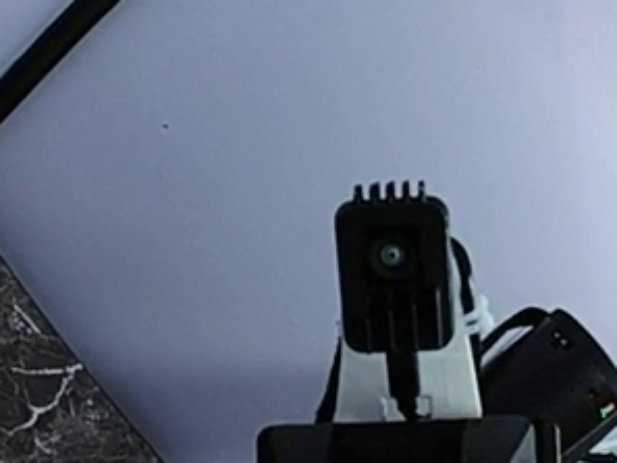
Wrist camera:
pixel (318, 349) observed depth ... 0.77 meters.
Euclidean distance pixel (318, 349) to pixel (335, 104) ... 0.27 meters.
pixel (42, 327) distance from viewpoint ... 0.72 meters.
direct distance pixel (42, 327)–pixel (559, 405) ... 0.58 meters.
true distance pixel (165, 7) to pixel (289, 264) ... 0.33 meters.
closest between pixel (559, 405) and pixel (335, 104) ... Pixel (559, 405).
